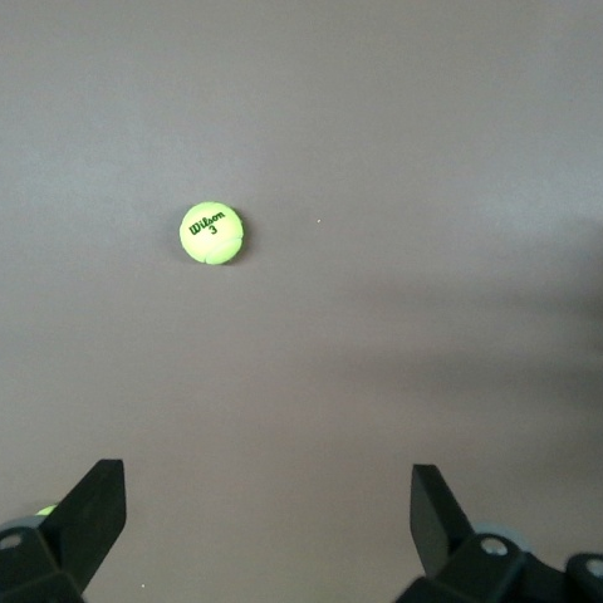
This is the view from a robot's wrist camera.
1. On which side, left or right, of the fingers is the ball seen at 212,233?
left
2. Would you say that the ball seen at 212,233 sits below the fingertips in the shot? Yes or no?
no
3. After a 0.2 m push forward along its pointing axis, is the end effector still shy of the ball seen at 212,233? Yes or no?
yes
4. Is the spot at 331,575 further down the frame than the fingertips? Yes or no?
yes
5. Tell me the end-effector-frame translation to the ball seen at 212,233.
0.082 m to the left; 0.109 m up; 0.364 m forward
